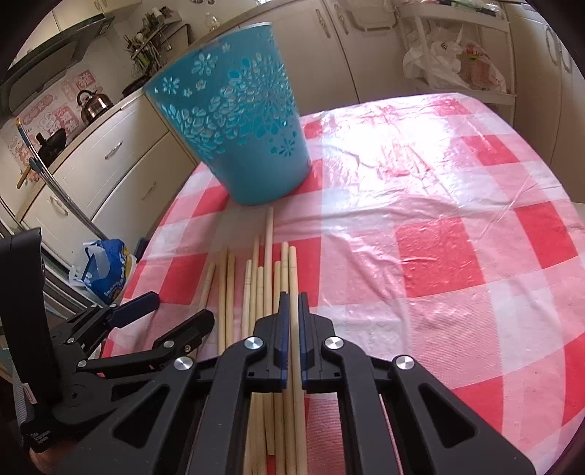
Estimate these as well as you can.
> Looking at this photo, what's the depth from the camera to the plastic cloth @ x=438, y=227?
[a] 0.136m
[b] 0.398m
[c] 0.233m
a
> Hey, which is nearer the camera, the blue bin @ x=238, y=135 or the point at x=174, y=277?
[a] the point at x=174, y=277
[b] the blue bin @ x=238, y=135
b
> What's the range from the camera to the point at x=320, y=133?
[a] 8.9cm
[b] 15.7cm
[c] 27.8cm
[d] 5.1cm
c
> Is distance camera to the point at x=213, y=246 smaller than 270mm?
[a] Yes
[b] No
a
